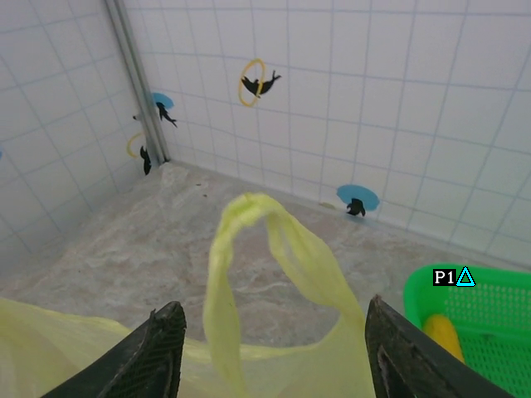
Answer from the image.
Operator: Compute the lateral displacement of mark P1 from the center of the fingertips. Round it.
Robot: 0.26 m to the right
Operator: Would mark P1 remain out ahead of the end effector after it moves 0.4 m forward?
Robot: nope
